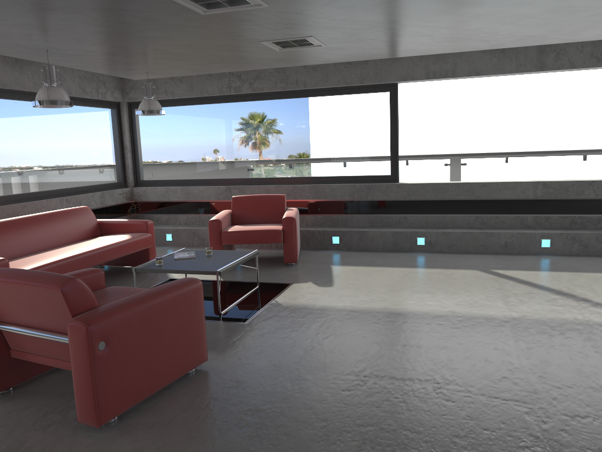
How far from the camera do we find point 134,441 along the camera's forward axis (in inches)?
113

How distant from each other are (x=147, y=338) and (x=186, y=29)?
111 inches

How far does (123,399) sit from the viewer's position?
122 inches

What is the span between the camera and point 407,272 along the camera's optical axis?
638 cm

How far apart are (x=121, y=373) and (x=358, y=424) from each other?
1411 millimetres

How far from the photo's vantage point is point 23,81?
6.99 metres

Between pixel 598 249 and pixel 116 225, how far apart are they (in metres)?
6.45

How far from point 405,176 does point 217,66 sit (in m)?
4.81

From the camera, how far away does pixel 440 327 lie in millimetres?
4453

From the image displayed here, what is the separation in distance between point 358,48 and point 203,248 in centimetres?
418

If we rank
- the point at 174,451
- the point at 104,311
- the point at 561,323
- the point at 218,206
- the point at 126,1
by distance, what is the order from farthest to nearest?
the point at 218,206 → the point at 561,323 → the point at 126,1 → the point at 104,311 → the point at 174,451

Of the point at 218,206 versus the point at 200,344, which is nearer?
the point at 200,344

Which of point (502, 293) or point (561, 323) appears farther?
point (502, 293)

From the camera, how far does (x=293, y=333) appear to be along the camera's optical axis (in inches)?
175

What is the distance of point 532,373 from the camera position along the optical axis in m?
3.52

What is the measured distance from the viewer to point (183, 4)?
3.83 metres

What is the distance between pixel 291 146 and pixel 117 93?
10.3 ft

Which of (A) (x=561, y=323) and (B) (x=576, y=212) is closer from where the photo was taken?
(A) (x=561, y=323)

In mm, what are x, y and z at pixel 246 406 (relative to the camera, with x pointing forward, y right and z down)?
(3210, -335, 1113)

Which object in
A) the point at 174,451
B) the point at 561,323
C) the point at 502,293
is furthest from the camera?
the point at 502,293

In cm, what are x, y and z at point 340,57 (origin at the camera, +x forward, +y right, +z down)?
(647, 49, -208)

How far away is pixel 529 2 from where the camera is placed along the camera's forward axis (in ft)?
13.7

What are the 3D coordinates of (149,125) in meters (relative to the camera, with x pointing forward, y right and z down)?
(9.20, -2.68, -1.77)
